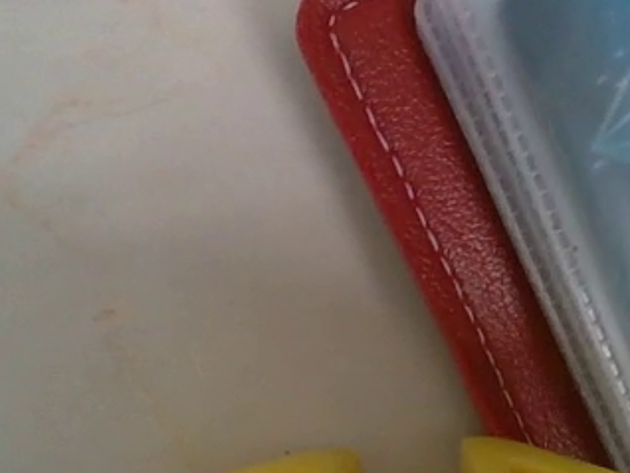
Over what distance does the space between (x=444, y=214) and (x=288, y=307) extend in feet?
0.067

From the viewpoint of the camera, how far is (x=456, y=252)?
8.0 centimetres

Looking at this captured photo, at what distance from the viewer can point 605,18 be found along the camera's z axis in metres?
0.071

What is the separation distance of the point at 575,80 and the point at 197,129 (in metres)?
0.039

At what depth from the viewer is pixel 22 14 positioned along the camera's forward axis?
3.19 inches

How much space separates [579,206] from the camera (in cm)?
7.4

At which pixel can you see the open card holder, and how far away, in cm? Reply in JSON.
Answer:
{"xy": [422, 202], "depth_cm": 7.9}

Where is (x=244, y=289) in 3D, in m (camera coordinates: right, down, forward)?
(-0.007, 0.006, 0.086)

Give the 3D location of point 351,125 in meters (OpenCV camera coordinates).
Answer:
(0.004, -0.011, 0.080)

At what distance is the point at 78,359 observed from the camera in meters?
0.086

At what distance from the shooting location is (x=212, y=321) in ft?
0.283

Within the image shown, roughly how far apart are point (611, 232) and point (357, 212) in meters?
0.027

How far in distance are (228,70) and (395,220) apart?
24 mm

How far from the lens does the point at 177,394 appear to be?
0.087 meters

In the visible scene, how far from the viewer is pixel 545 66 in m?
0.071
